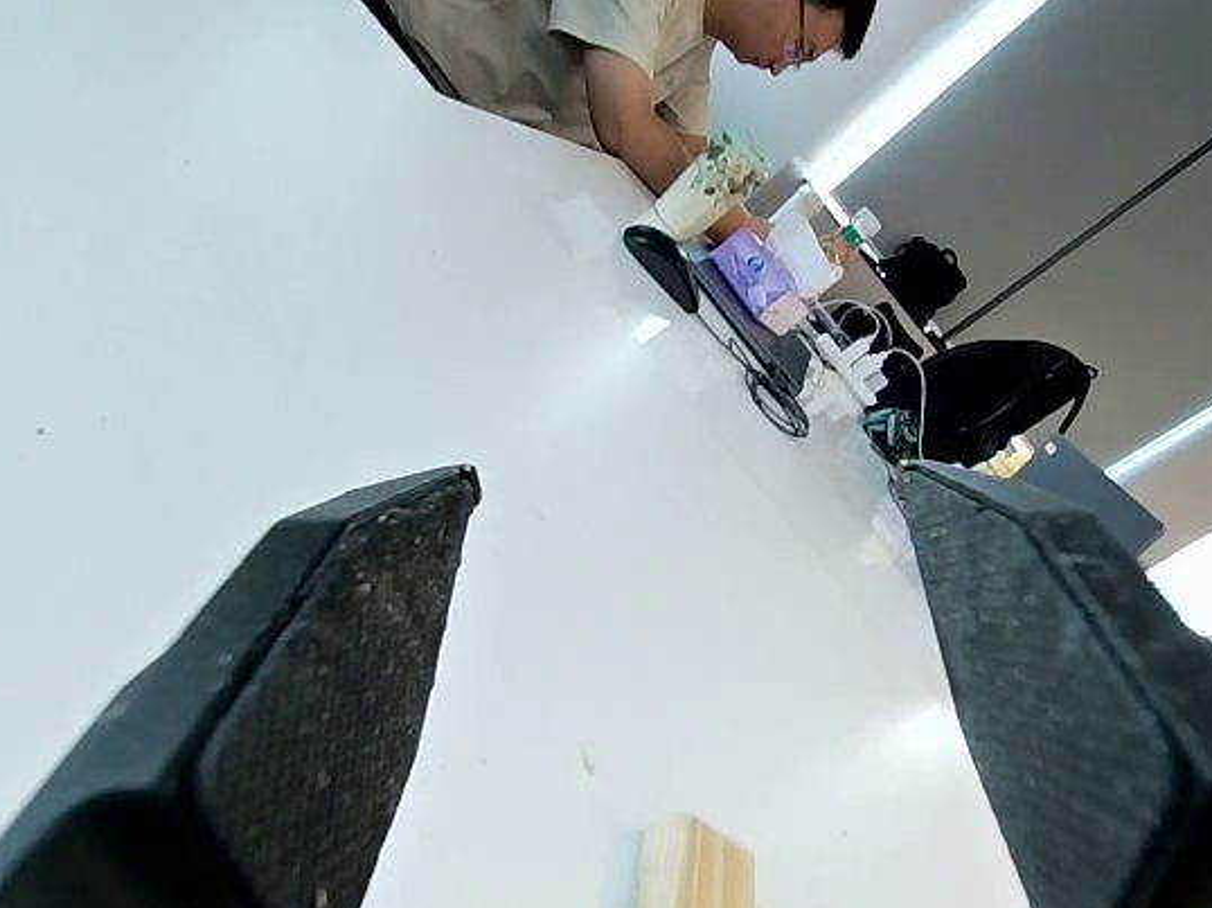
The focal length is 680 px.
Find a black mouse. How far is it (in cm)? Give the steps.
Pixel: (652, 246)
Endpoints: (633, 226), (698, 298)
Size in the image = sqrt((698 - 633)**2 + (298 - 226)**2) = 97 px
Actual size ~ 10.0 cm
Distance from the camera = focal length * actual size / size in the image = 680 * 10.0 / 97 = 70.1 cm
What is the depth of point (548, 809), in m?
0.205
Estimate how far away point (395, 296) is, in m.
0.312
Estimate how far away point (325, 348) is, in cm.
25.4
